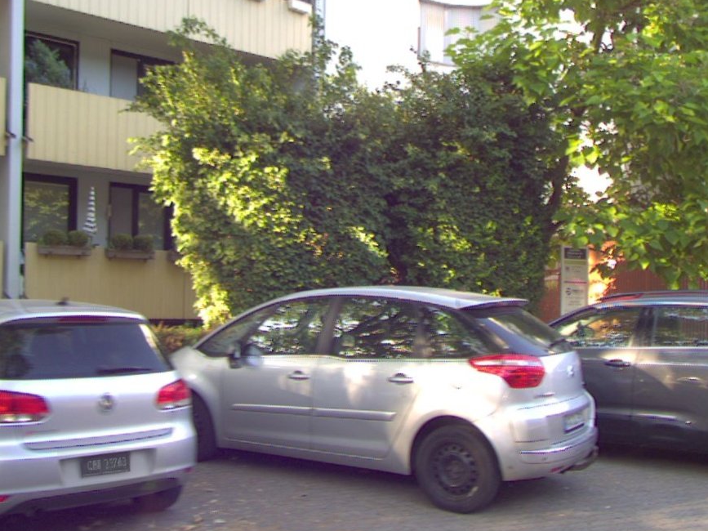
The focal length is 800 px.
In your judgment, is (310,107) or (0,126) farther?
(0,126)

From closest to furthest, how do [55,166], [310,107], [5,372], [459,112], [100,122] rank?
1. [5,372]
2. [310,107]
3. [459,112]
4. [100,122]
5. [55,166]

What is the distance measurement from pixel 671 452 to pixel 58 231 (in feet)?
34.6

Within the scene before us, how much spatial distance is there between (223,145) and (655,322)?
5907mm

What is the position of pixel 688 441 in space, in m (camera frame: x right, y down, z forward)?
(3.53, 1.80, 8.85)

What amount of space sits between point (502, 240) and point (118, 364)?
937 centimetres

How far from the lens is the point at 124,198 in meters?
17.2

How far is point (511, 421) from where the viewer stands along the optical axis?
597 cm

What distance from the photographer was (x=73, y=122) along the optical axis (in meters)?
14.5

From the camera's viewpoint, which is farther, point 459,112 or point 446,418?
point 459,112

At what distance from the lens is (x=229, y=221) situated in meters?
11.3

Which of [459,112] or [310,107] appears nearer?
[310,107]

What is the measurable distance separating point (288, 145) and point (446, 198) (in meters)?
2.71

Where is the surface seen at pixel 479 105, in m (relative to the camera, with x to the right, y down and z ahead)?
(1.93, -2.38, 12.85)

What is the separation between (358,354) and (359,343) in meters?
0.08

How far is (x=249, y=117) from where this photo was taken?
11.4 meters

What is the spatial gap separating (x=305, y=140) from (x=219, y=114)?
1.29 meters

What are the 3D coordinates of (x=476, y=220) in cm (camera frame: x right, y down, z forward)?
(193, -68, 1314)

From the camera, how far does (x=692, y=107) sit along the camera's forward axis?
1205 centimetres

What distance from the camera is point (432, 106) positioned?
42.8 feet

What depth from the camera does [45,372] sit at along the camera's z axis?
4641 millimetres

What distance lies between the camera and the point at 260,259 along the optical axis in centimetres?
1130

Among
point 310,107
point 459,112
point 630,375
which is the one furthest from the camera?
point 459,112
